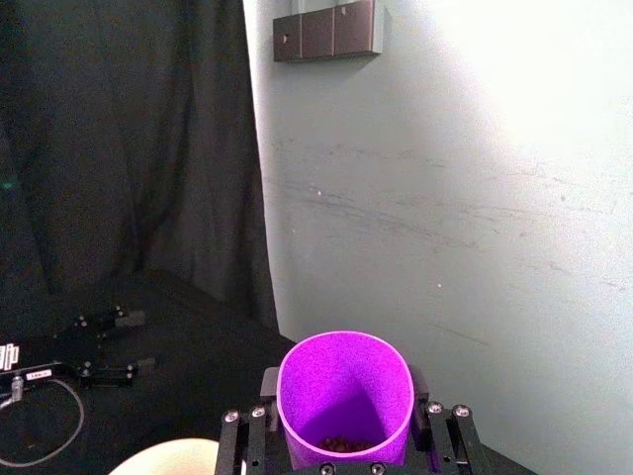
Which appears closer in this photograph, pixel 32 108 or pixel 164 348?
pixel 164 348

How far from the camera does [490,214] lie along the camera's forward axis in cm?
67.1

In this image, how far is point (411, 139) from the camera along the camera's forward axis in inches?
28.93

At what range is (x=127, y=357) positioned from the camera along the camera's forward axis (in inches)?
23.83

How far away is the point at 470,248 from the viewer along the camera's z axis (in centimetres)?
70.9

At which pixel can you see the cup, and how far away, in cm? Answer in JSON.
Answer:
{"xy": [345, 391], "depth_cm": 16.7}

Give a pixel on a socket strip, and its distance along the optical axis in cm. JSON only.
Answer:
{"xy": [330, 30], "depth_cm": 76.1}

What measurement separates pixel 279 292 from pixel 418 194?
52.7cm

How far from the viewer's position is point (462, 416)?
134 mm

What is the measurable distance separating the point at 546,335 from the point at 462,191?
284 millimetres

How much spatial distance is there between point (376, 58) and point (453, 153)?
0.241 m

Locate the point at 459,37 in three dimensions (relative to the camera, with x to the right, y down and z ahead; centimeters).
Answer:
(23.8, -33.3, 64.0)

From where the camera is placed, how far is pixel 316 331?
3.432 ft

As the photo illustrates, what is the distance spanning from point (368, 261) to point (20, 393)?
0.645m

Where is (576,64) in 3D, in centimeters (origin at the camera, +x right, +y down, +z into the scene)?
(36.8, -24.5, 54.5)

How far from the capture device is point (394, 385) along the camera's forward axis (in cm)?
15.5

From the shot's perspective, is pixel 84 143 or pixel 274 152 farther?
pixel 274 152

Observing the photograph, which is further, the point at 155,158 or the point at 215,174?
the point at 215,174

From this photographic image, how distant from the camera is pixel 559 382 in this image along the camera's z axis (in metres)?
0.660
